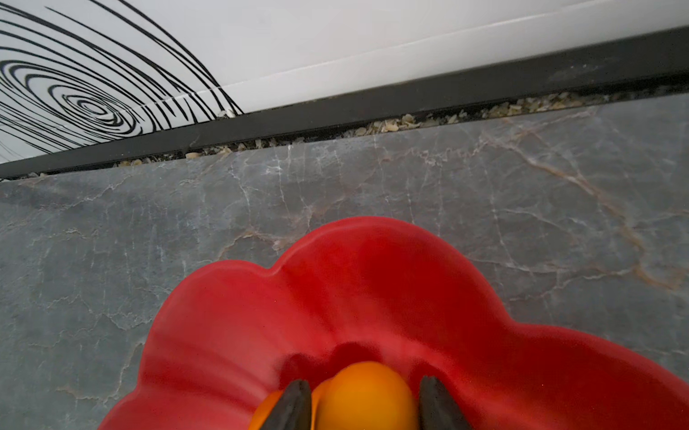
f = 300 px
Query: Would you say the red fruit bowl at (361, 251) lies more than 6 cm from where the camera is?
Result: Yes.
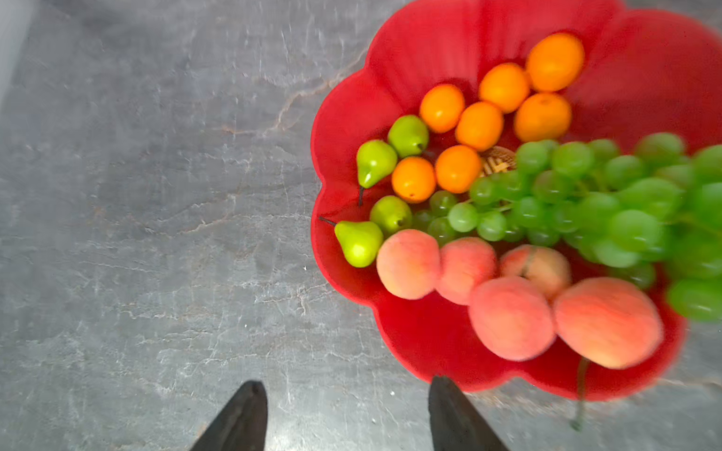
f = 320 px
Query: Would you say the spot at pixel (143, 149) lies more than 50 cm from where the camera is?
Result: No.
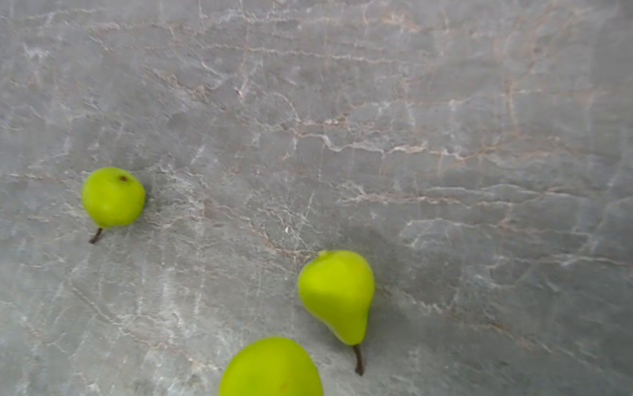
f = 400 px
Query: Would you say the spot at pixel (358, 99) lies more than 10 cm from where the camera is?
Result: Yes.
